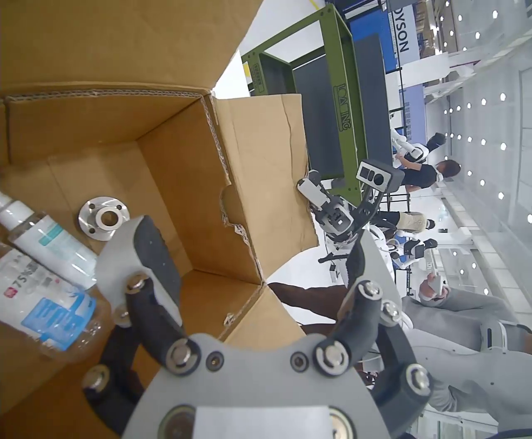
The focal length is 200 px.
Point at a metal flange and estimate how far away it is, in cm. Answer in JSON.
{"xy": [103, 216], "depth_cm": 24.1}
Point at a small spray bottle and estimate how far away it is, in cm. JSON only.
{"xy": [46, 237], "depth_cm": 17.3}
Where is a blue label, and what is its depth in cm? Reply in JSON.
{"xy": [43, 302], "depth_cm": 15.6}
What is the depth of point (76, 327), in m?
0.172
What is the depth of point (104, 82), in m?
0.117
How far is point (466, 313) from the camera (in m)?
0.752
